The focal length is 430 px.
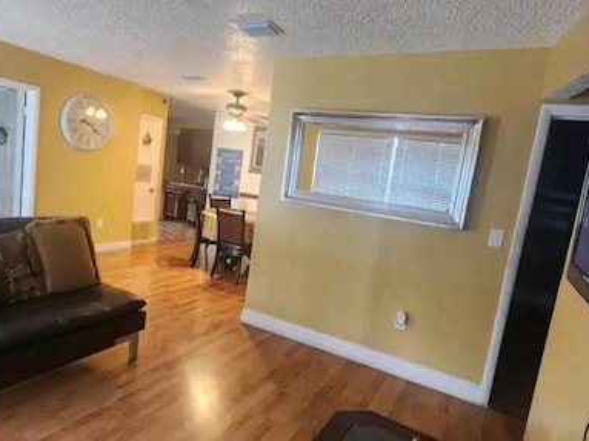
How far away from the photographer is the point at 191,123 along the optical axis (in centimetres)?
968

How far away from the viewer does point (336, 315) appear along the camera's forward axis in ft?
11.3

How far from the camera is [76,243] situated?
266 centimetres

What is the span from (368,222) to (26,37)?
3348 mm

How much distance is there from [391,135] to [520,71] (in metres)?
0.84

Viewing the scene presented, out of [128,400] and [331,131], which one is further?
[331,131]

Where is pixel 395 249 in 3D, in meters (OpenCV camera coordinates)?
(0.72, 0.21, 3.21)

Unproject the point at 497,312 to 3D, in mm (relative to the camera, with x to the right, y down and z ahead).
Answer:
(1300, 599, 2955)

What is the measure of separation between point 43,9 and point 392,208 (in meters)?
2.81

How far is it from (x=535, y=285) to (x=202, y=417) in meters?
2.79

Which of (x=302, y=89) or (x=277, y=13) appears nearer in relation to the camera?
(x=277, y=13)

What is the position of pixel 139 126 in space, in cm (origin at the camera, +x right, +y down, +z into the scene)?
(-211, -127, 563)

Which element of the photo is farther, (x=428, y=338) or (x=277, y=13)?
(x=428, y=338)

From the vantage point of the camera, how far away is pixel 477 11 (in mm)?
2350

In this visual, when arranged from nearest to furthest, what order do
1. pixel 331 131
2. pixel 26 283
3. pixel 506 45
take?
pixel 26 283, pixel 506 45, pixel 331 131

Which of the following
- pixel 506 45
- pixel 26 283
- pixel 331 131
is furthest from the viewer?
pixel 331 131

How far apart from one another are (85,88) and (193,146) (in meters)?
4.50

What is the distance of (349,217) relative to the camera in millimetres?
3359

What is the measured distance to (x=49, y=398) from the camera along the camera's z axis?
2.23 metres

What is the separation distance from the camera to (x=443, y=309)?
3.11m

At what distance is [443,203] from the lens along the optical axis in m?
3.07

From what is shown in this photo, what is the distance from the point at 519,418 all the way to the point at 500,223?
4.04 ft

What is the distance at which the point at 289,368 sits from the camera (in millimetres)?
3094
